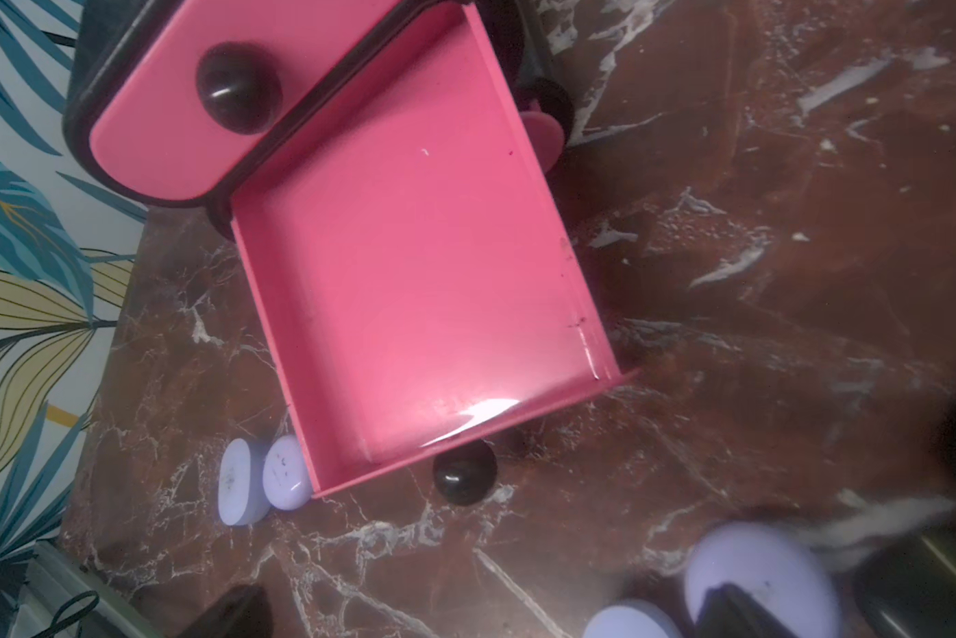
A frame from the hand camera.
- If the black knob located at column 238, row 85 gets towed away from the middle of the image, which side goes first, left or right? Format: JSON
- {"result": "left"}
- In which direction, left or right, would the black knob travel across the frame if it were taken away from the middle? Format: JSON
- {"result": "left"}
